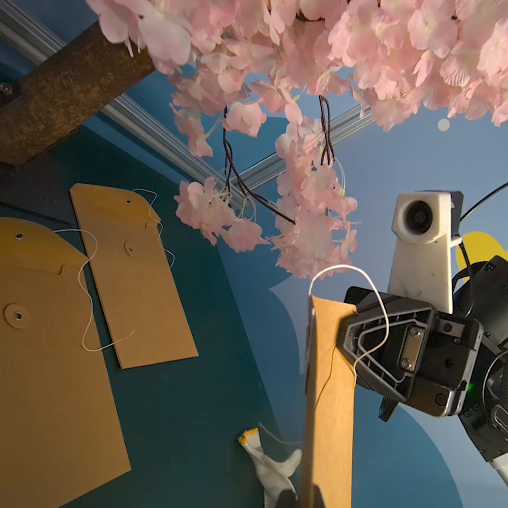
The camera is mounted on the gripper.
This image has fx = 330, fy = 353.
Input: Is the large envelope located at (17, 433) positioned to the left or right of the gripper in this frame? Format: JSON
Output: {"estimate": "left"}
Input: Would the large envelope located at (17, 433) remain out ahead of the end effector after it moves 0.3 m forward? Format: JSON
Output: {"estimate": false}
